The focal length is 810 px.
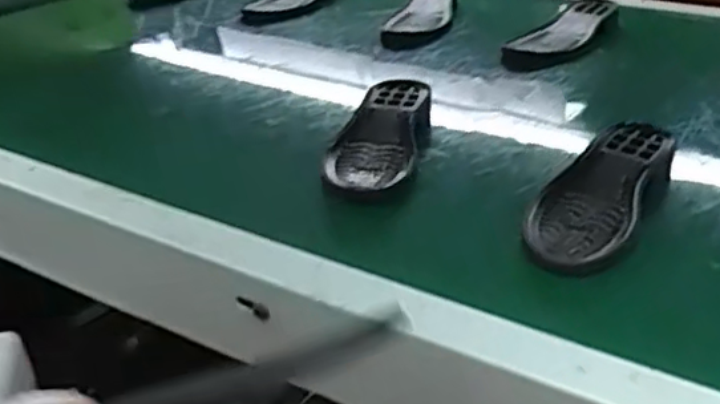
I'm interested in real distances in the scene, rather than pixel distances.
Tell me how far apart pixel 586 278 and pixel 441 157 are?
0.217m

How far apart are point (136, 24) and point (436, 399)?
1.103m

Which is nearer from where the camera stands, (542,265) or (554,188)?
(542,265)

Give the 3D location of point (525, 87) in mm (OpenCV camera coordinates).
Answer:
(265, -184, 1273)

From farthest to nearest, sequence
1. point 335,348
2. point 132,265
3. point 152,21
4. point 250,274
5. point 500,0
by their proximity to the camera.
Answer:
point 152,21 → point 500,0 → point 132,265 → point 250,274 → point 335,348

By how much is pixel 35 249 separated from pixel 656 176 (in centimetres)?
50.9

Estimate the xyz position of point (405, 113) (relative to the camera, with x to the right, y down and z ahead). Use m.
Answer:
(0.043, -0.083, 0.755)

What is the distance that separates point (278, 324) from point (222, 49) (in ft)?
4.354

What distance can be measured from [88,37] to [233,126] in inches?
40.86

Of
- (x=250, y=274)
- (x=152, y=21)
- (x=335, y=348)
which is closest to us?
(x=335, y=348)

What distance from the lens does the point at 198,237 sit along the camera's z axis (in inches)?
22.46

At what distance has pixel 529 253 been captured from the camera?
1.844 ft

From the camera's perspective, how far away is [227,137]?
79.4 centimetres

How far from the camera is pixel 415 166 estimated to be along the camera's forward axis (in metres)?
0.668

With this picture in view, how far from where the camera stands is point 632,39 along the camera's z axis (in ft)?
3.172

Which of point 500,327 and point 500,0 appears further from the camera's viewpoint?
point 500,0

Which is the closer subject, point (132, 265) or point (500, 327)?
point (500, 327)

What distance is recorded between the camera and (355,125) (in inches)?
29.93

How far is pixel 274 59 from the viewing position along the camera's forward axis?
167.2 cm

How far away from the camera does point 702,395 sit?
1.332 ft

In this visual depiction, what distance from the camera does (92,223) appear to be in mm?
611

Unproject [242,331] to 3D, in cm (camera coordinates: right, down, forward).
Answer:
(-8.0, 8.9, 56.2)

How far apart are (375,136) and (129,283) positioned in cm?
25.3
